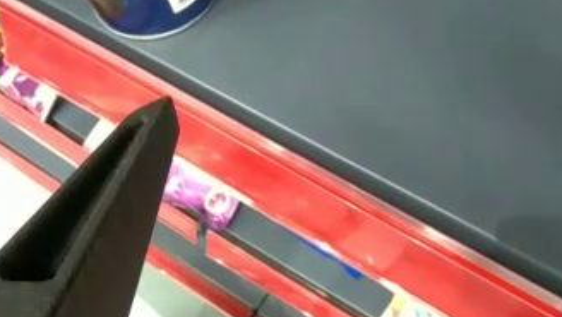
direct distance pixel column 256, row 17–pixel column 139, row 43 (centimeters)	5.9
pixel column 192, row 278 vs pixel column 377, row 79 closest	pixel column 377, row 79
deeper of pixel column 228, row 281 and pixel column 139, row 43	pixel column 228, row 281
sensor-to-pixel column 252, row 69 distance (centimeters)	27.2
camera depth of pixel column 545, row 221 (centimeters)	21.7
pixel column 256, row 17 depth from viewpoint (centimeters)	28.7
d(pixel column 377, row 79, pixel column 545, row 221) (centimeters)	9.7
